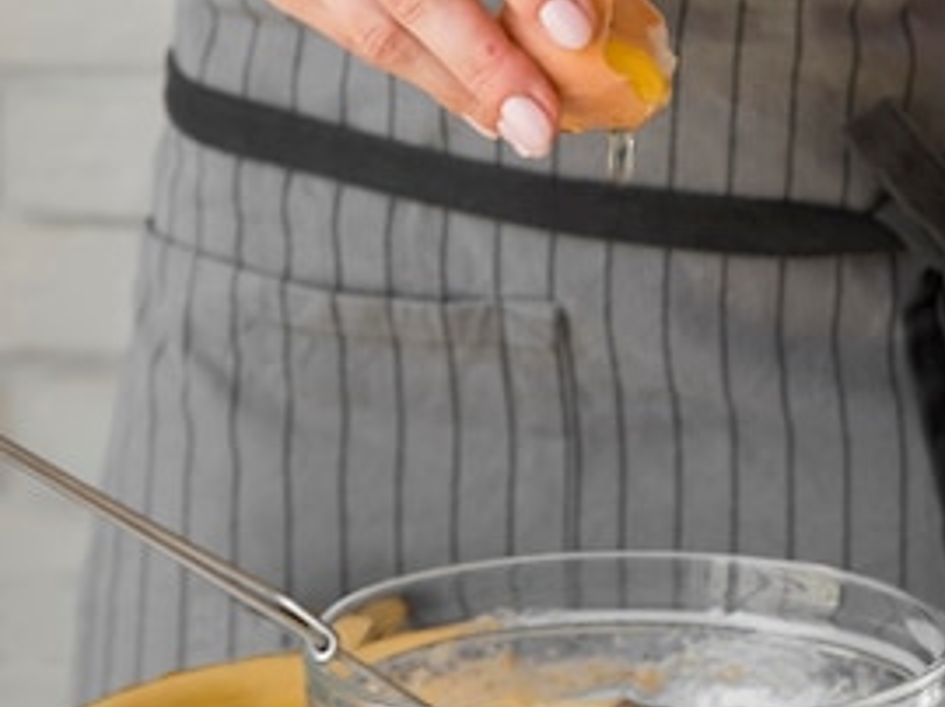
(1) Say the depth of the apron pocket at (344, 421). Give it in feet. Round it. Digits only.
Solution: 7
(2) Camera-to-spot at pixel (572, 103) range? Give it in feet. Round it. Digits only.
Solution: 5
(3) Which of the two, the spot at pixel (575, 96) or the spot at pixel (736, 253), is further from the camera?
Solution: spot at pixel (736, 253)
(4) is the camera less than 4 feet away from the spot at pixel (334, 705)
Solution: No.
